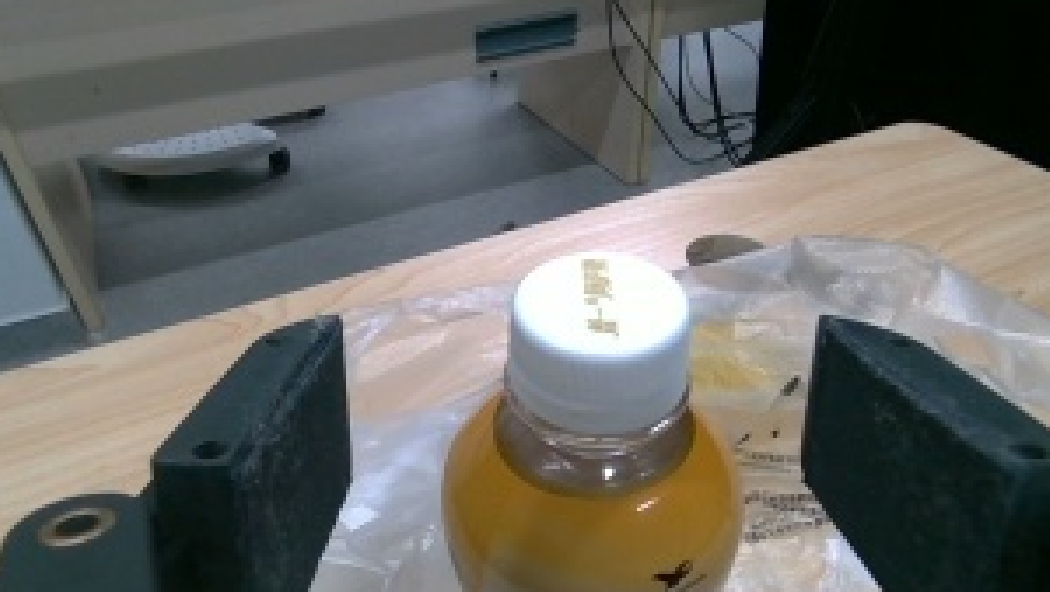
Quick check: width of the white cap @ (596, 348)? Say it as you would aloud.

three centimetres

Please report the distance between the lens and the bottle @ (593, 485). Say it as you would aloud.

thirteen centimetres

